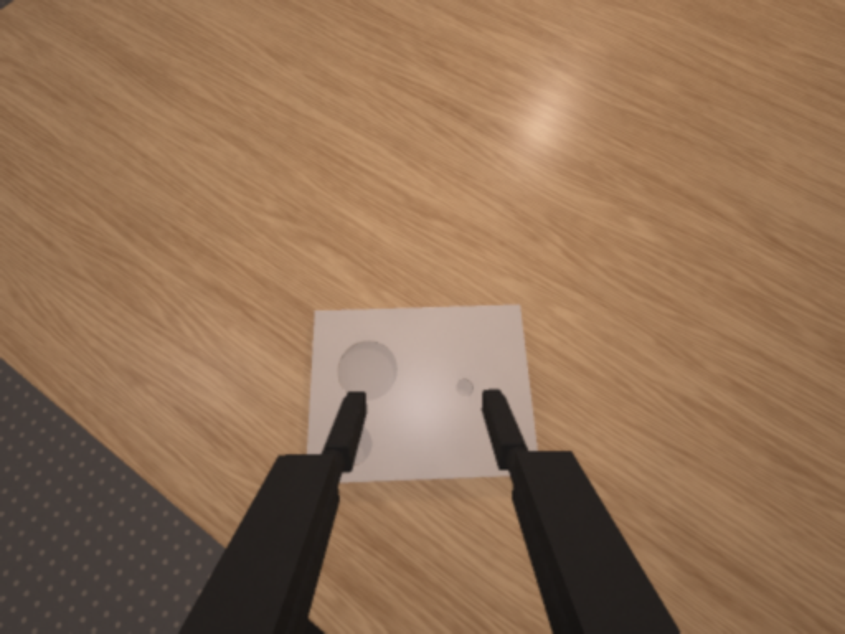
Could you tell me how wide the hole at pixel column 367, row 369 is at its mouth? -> 4.6 centimetres
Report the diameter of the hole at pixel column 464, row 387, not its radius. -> 1.3 centimetres
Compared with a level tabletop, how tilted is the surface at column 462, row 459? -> 0 deg
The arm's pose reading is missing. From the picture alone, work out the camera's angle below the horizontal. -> 74 deg
